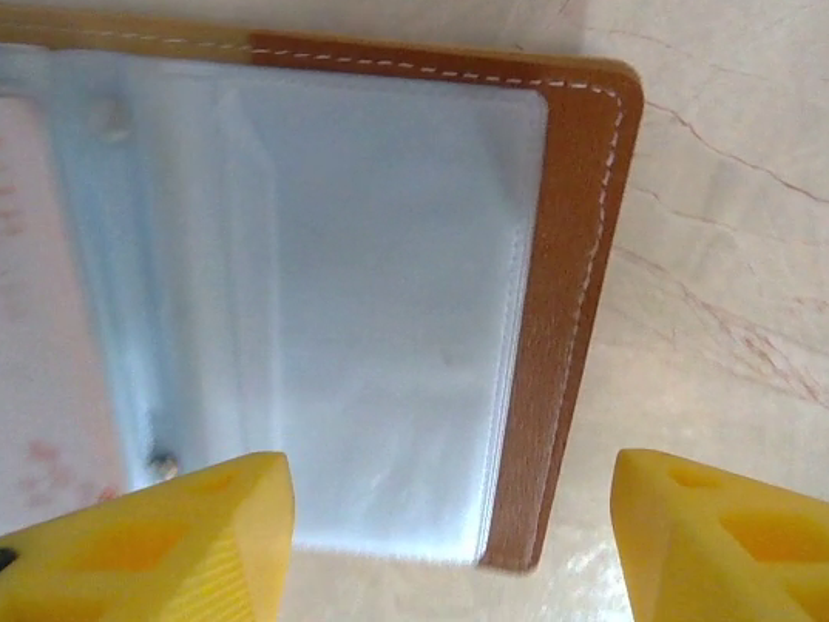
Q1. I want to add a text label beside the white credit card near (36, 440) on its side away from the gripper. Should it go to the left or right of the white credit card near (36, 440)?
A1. Left.

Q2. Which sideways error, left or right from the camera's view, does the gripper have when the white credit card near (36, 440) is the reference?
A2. Right.

